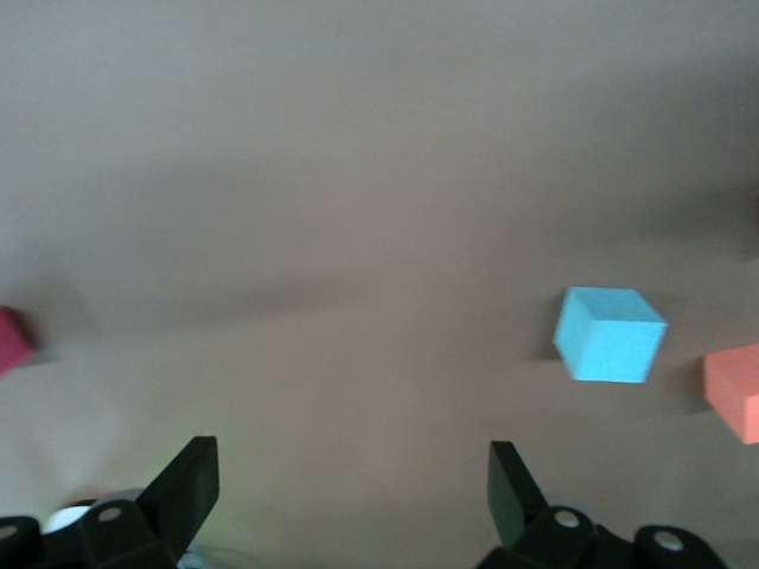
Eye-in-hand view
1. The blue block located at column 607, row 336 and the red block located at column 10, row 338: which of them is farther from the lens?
the red block
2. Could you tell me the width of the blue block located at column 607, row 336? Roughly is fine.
9 cm
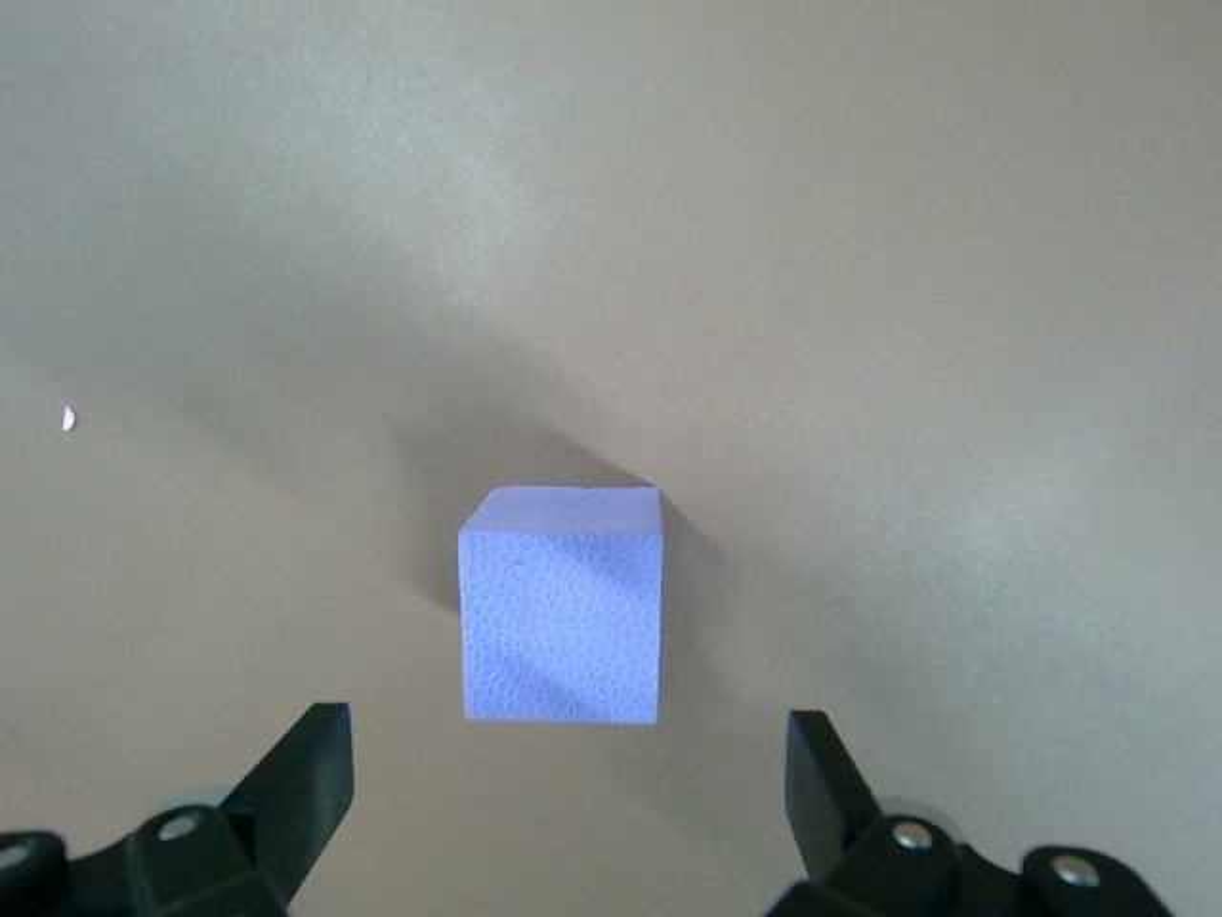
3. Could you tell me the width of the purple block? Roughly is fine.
6 cm
